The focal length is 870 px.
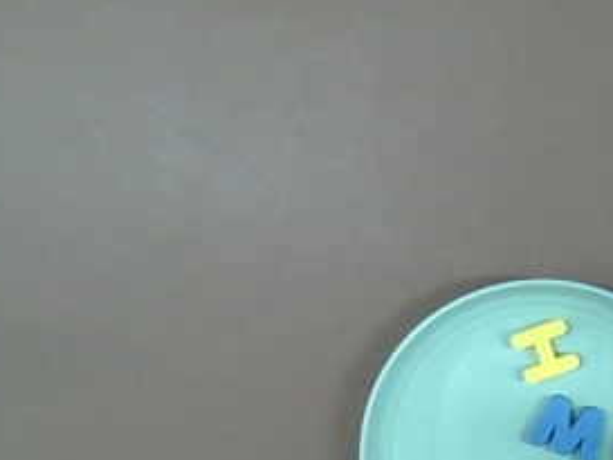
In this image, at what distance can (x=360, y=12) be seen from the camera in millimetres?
504

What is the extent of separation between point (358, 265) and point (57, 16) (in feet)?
0.754

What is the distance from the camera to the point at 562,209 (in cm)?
48.1

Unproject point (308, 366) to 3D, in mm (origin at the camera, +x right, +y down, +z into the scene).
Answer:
(3, 80, 509)

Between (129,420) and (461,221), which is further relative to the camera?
(129,420)

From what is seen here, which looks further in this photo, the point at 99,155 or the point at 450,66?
the point at 99,155

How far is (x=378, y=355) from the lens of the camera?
19.74 inches

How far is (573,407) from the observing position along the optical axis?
0.475 meters

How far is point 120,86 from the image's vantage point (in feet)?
1.743

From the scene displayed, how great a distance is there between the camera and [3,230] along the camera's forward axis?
1.789 ft

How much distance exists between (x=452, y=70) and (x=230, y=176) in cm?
14.2

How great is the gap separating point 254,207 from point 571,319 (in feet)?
0.632

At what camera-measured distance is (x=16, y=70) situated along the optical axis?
544 millimetres

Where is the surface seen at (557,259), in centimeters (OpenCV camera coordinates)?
(14.3, 1.6, 48.1)

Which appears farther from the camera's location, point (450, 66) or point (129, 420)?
point (129, 420)

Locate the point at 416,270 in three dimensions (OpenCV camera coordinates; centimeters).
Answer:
(6.4, 2.3, 49.7)

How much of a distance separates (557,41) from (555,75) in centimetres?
1.9

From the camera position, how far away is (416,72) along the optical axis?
0.498 metres

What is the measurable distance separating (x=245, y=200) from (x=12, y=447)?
0.210 metres

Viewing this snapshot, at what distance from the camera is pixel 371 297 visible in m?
0.502

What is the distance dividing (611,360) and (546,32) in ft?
0.616
